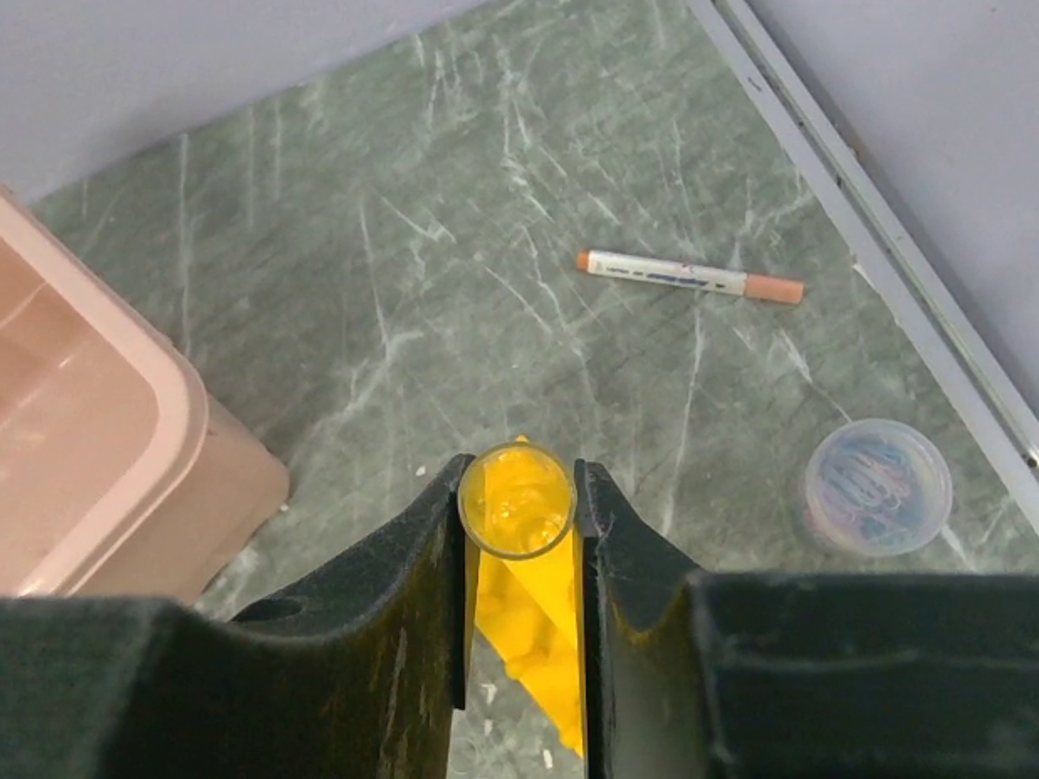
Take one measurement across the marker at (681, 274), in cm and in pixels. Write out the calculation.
Physical size ≈ 12.4 cm
Endpoints: (576, 259), (803, 293)
Size in the image = √((803 − 576)² + (293 − 259)²) = 230 px
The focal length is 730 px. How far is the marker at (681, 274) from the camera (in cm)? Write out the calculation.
Distance = focal length × physical size ÷ size in the image = 730 × 12.4 ÷ 230 = 39.4 cm
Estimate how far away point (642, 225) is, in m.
0.417
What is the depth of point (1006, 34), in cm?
31.6
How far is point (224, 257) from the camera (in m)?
0.435
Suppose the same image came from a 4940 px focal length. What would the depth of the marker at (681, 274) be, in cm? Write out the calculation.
Distance = focal length × physical size ÷ size in the image = 4940 × 12.4 ÷ 230 = 266.3 cm
